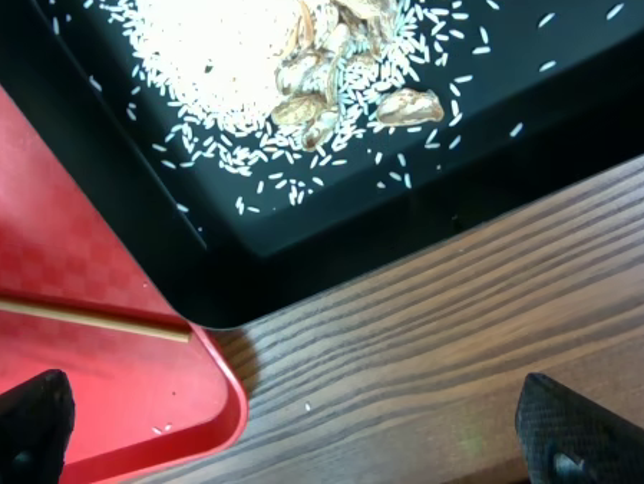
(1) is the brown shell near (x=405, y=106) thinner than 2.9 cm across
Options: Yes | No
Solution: Yes
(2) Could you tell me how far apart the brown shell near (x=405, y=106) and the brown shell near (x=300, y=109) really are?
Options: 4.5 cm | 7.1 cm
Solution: 4.5 cm
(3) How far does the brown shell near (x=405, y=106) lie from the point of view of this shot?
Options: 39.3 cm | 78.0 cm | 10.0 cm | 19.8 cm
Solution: 19.8 cm
